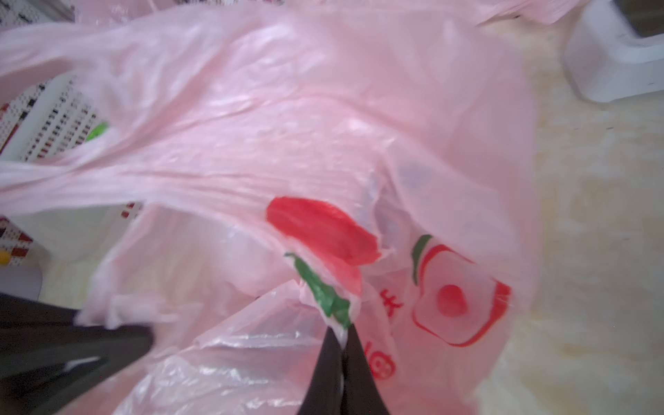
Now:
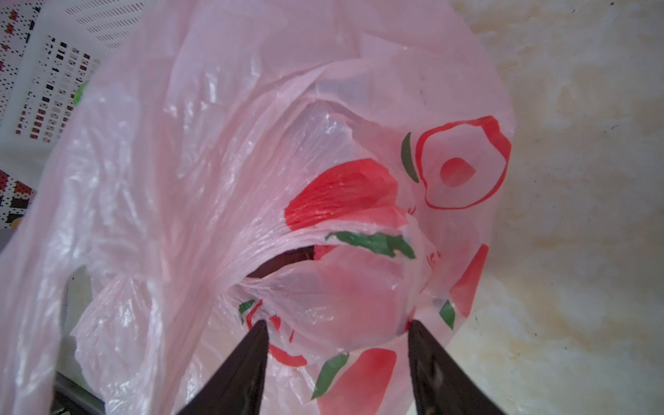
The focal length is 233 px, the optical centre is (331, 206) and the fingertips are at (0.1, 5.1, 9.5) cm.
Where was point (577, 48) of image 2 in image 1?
[584, 162]
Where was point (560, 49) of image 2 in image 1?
[568, 160]
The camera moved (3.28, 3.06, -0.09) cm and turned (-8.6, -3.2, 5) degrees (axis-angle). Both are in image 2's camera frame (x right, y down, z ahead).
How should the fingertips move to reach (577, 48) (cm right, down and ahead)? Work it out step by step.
In image 1: (584, 162)
Lens distortion: small, but non-square pixels can throw off triangulation
Estimated depth ~ 18.1 cm
Right of the camera ~ 19.2 cm
Down from the camera ~ -11.5 cm
From the fingertips = (right, down, depth) - fingertips = (19.2, -11.5, 18.1) - (0.1, 5.1, 9.5) = (19.1, -16.6, 8.6) cm
Between the fingers? no
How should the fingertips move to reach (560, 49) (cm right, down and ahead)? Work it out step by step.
In image 1: (568, 160)
Lens distortion: small, but non-square pixels can throw off triangulation
Estimated depth ~ 18.6 cm
Right of the camera ~ 18.3 cm
Down from the camera ~ -11.7 cm
From the fingertips = (right, down, depth) - fingertips = (18.3, -11.7, 18.6) - (0.1, 5.1, 9.5) = (18.2, -16.8, 9.1) cm
Between the fingers? no
